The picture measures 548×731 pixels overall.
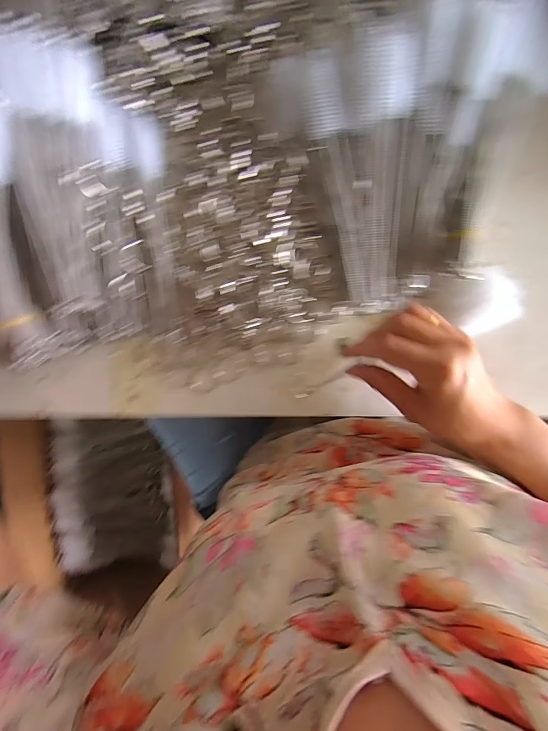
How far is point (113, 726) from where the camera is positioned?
0.599 ft

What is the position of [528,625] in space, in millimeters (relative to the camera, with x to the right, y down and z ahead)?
(104, 106, 149)

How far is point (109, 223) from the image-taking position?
320 millimetres

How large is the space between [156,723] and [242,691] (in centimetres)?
4.7

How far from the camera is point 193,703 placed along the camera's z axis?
167 millimetres

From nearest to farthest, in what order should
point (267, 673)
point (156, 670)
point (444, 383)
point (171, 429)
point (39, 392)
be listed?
point (267, 673)
point (156, 670)
point (444, 383)
point (39, 392)
point (171, 429)

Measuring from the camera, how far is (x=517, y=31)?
0.852ft

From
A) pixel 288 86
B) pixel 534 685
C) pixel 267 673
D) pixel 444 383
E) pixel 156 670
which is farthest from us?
pixel 288 86

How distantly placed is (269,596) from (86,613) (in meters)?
0.208

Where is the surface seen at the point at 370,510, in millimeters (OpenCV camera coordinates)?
(56, 84, 212)

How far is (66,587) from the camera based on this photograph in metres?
0.787

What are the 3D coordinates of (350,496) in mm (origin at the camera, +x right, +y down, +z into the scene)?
(48, 82, 226)

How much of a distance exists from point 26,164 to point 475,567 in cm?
39.5

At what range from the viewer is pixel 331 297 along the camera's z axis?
12.93 inches

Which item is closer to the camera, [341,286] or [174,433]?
[341,286]

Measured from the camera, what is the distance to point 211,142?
0.319m

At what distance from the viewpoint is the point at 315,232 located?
0.317 m

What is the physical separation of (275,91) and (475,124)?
0.159 metres

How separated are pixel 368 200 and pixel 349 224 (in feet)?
0.077

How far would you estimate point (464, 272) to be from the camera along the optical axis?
306mm

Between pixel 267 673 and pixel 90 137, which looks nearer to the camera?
pixel 267 673

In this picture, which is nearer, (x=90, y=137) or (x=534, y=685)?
(x=534, y=685)

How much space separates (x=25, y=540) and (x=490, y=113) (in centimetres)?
93.7
